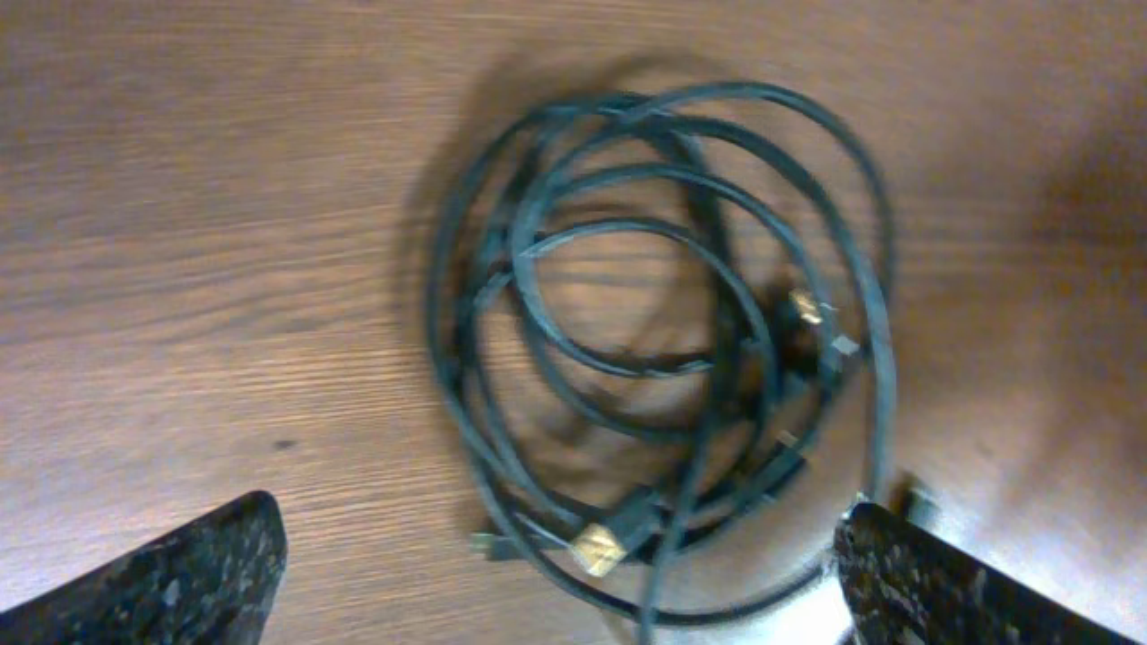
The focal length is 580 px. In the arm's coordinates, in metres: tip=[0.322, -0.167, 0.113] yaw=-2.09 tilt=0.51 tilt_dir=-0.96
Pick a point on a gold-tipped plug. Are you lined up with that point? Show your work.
Gold-tipped plug: pixel (601, 549)
Where the gripper would land: (493, 413)
Error right in the picture ~ 0.038 m
Error up in the picture ~ -0.048 m
Picture right, in the arm's axes = (cos(yaw), sin(yaw)) = (cos(-2.09), sin(-2.09)) = (-0.496, -0.868)
Picture up, in the arm's axes = (-sin(yaw), cos(yaw)) = (0.868, -0.496)
Move = error right * picture right + error up * picture up = 0.038 * (-0.496, -0.868) + (-0.048) * (0.868, -0.496) = (-0.061, -0.009) m
Target = tip + move = (0.322, -0.167) + (-0.061, -0.009) = (0.261, -0.176) m
Length of the move = sqrt((-0.061)**2 + (-0.009)**2) = 0.062 m
Lined up (within 0.02 m)? 0.062 >= 0.02, so no
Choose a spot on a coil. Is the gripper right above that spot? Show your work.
Coil: pixel (456, 359)
Where the gripper would land: (493, 413)
Error right in the picture ~ -0.014 m
Error up in the picture ~ 0.020 m
Picture right, in the arm's axes = (cos(yaw), sin(yaw)) = (cos(-2.09), sin(-2.09)) = (-0.496, -0.868)
Picture up, in the arm's axes = (-sin(yaw), cos(yaw)) = (0.868, -0.496)
Move = error right * picture right + error up * picture up = -0.014 * (-0.496, -0.868) + 0.020 * (0.868, -0.496) = (0.024, 0.002) m
Target = tip + move = (0.322, -0.167) + (0.024, 0.002) = (0.346, -0.165) m
Length of the move = sqrt(0.024**2 + 0.002**2) = 0.024 m
Lined up (within 0.02 m)? 0.024 >= 0.02, so no
